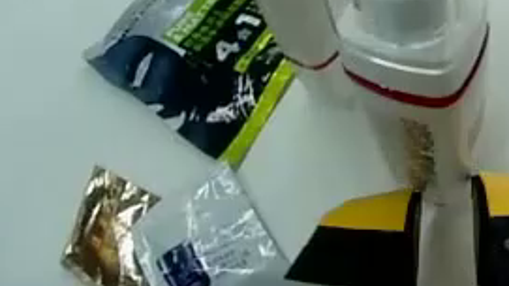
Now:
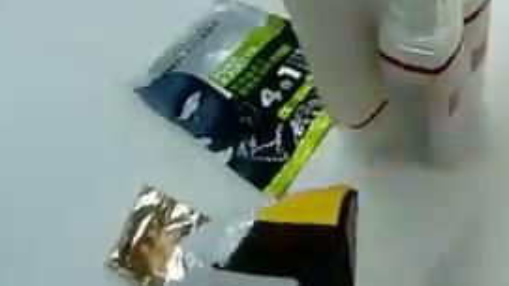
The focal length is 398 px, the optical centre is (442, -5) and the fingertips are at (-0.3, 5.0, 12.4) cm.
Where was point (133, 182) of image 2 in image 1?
[87, 166]
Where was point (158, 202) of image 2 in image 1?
[109, 184]
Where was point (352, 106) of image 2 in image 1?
[309, 40]
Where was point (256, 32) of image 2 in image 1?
out of view
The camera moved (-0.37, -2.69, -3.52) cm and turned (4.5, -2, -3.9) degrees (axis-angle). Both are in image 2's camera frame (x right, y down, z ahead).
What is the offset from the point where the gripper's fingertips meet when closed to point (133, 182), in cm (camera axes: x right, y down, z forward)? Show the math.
In image 1: (87, 166)
Lens distortion: too large to triangulate
Depth by eye: about 16.9 cm
Right of the camera: about -19.1 cm
Down from the camera: about 11.6 cm
Offset = (right, down, depth) - fingertips = (-19.1, 11.6, 16.9) - (-0.3, 5.0, 12.4) = (-18.8, 6.6, 4.5) cm
Between the fingers? no
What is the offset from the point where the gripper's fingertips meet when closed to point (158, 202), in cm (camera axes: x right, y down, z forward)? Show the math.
In image 1: (109, 184)
Lens distortion: too large to triangulate
Depth by eye: about 16.2 cm
Right of the camera: about -16.4 cm
Down from the camera: about 11.9 cm
Offset = (right, down, depth) - fingertips = (-16.4, 11.9, 16.2) - (-0.3, 5.0, 12.4) = (-16.1, 6.9, 3.8) cm
Between the fingers? no
